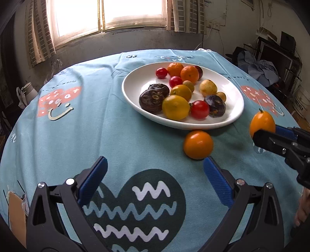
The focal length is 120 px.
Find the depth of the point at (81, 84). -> roughly 27.4cm
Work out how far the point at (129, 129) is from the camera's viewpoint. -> roughly 18.2cm
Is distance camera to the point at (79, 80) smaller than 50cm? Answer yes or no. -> yes
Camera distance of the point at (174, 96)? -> roughly 17.0cm
